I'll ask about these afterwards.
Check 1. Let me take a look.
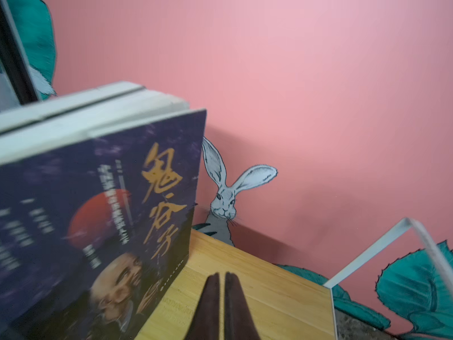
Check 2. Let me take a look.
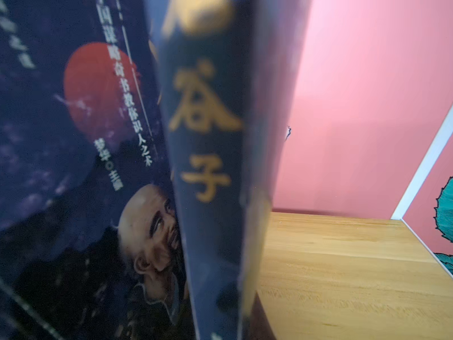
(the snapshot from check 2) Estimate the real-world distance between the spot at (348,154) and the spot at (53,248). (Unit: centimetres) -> 39.6
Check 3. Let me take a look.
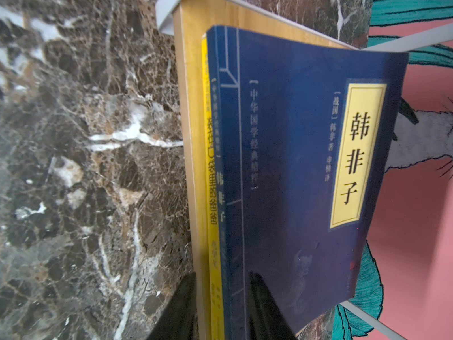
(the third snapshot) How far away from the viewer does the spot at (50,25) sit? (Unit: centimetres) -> 9.5
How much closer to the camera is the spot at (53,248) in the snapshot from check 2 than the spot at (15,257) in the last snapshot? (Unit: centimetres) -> 3.5
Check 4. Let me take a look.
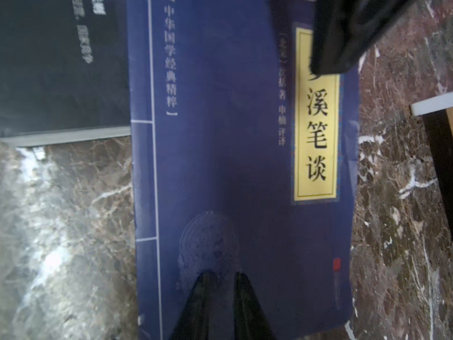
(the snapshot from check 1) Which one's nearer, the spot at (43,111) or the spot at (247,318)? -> spot at (247,318)
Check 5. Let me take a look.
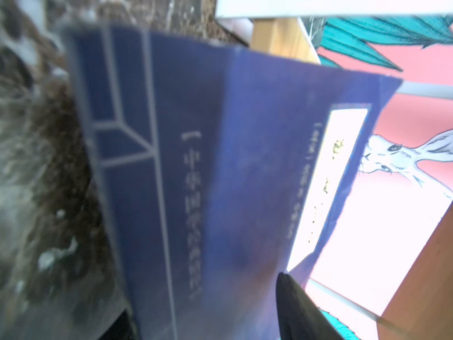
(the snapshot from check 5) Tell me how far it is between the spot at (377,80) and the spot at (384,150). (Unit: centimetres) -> 31.1
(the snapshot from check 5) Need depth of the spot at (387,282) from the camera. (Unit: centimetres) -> 37.9
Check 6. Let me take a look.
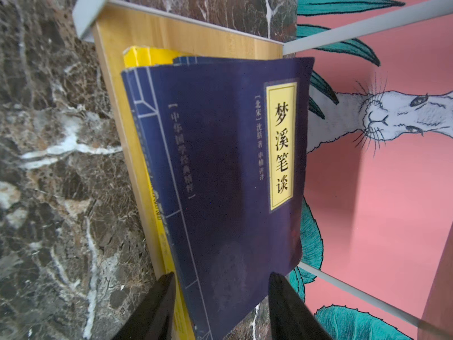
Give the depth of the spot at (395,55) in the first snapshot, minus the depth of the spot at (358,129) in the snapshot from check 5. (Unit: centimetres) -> 13.4
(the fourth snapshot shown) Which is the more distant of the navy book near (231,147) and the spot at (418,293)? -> spot at (418,293)
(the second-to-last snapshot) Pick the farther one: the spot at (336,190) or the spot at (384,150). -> spot at (384,150)
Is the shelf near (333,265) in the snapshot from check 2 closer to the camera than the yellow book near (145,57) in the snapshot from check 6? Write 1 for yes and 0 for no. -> 0
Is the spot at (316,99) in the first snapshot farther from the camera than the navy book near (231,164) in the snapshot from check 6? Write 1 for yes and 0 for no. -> 1
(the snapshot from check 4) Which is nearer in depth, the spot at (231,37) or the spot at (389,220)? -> spot at (231,37)
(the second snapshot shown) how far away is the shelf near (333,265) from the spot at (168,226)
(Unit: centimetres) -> 16.8
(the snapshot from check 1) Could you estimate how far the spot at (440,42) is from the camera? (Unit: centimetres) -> 23.1
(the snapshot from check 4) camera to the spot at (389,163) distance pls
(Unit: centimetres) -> 18.3
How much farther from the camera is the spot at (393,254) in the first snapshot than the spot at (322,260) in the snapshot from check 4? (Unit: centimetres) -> 25.2
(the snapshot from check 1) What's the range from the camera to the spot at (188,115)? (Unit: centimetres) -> 13.1
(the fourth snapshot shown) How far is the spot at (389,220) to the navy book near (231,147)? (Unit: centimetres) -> 17.4
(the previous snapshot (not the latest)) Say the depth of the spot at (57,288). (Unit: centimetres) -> 7.0
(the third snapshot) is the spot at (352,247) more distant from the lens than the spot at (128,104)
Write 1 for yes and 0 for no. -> 1
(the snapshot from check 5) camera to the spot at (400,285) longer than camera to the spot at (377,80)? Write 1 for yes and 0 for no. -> 1
